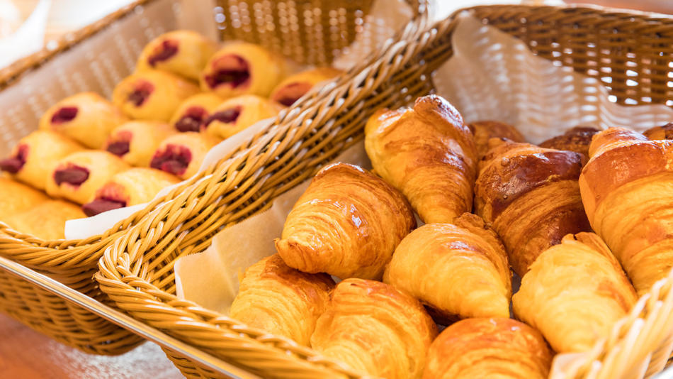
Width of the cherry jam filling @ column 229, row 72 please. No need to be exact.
0.03m
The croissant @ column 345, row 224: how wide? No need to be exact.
0.08m
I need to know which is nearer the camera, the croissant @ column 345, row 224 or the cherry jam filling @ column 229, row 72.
the croissant
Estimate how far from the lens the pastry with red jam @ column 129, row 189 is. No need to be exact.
0.69m
